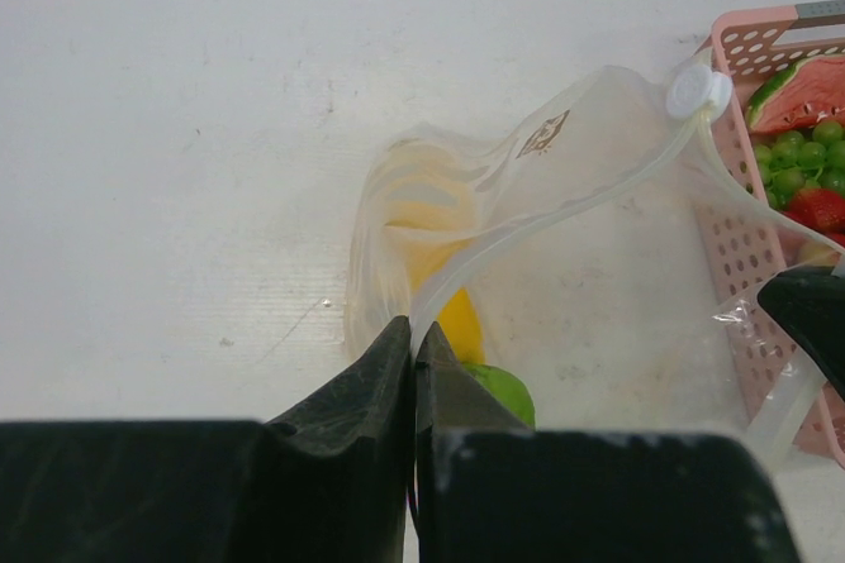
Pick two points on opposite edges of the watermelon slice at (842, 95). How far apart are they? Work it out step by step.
True size ≈ 4.9 cm
Edges: (841, 122), (844, 54)
Size in pixels = √((844 - 841)² + (122 - 54)²) = 68 px
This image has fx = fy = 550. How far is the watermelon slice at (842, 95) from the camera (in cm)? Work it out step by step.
Distance = focal length · true size / size in pixels = 550 · 4.9 / 68 = 39.6 cm
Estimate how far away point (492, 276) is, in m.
0.397
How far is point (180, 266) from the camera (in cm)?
38.1
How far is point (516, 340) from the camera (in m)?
0.390
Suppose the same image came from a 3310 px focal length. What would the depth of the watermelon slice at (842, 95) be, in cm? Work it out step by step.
Distance = focal length · true size / size in pixels = 3310 · 4.9 / 68 = 238.5 cm
